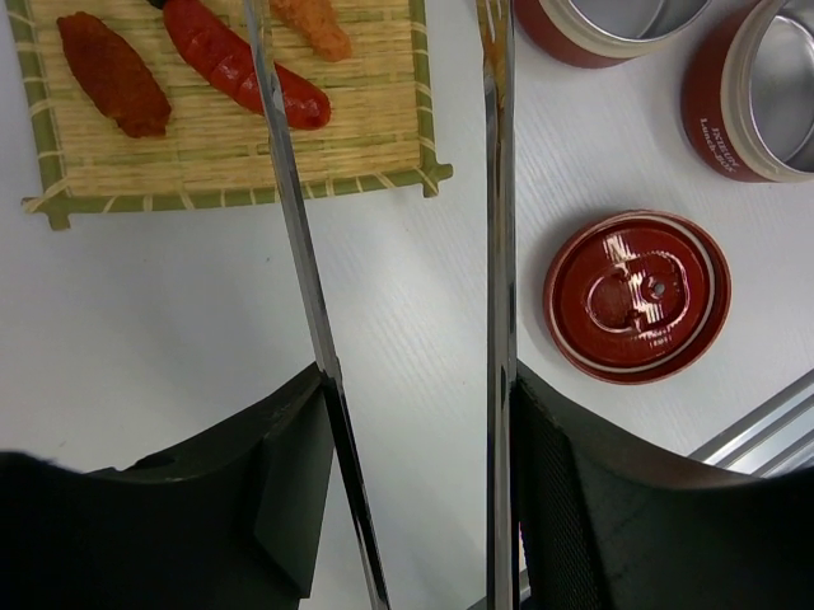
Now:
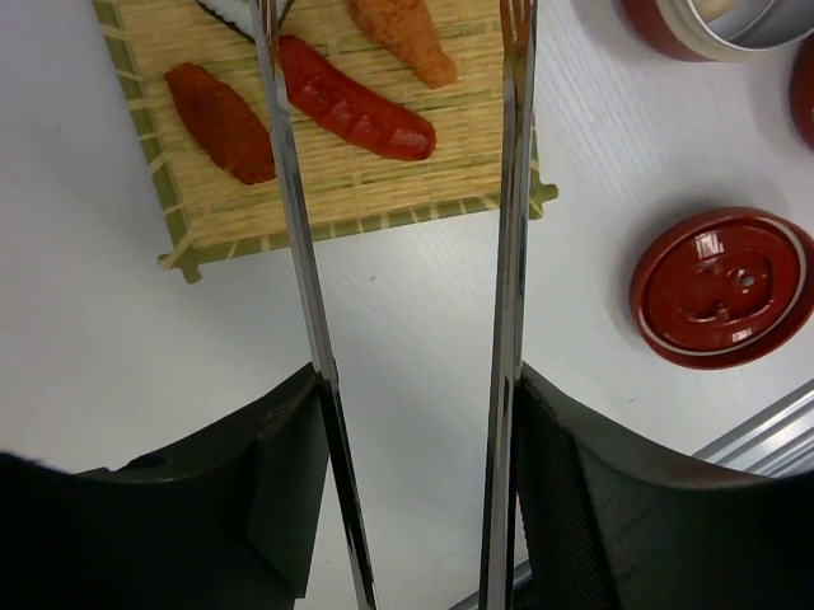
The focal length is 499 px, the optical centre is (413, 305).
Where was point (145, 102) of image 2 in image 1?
[35, 47]
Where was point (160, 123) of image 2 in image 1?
[49, 70]
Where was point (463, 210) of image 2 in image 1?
[360, 188]
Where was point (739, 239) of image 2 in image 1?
[647, 242]
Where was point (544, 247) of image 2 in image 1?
[450, 241]
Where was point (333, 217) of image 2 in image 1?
[225, 186]
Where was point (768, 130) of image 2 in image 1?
[666, 144]
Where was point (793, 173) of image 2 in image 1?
[695, 190]
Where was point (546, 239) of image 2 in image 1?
[451, 233]
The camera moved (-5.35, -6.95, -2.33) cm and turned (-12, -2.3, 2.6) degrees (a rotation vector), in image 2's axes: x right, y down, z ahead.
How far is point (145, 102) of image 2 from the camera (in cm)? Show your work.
Same point in image 1: (35, 47)
Lens distortion: small
With the camera's turn undone = (35, 47) rotated by (12, 2.3, -2.6) degrees = (1, -72)
Parallax in y = -72 - 102 = -174 px
Pixels from centre = -72 - 305 = -377 px
Depth = (focal length · move down - pixels from centre · move ahead) / parallax = (499 · (-6.95) - (-377) · (-2.33)) / (-174) = (-3468.05 - 878.41) / (-174) = -4346.46 / (-174) = 25.0 cm
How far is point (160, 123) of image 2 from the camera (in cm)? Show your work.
Same point in image 1: (49, 70)
Lens distortion: small
With the camera's turn undone = (49, 70) rotated by (12, 2.3, -2.6) degrees = (21, -45)
Parallax in y = -45 - 123 = -168 px
Pixels from centre = -45 - 305 = -350 px
Depth = (focal length · move down - pixels from centre · move ahead) / parallax = (499 · (-6.95) - (-350) · (-2.33)) / (-168) = (-3468.05 - 815.5) / (-168) = -4283.55 / (-168) = 25.5 cm
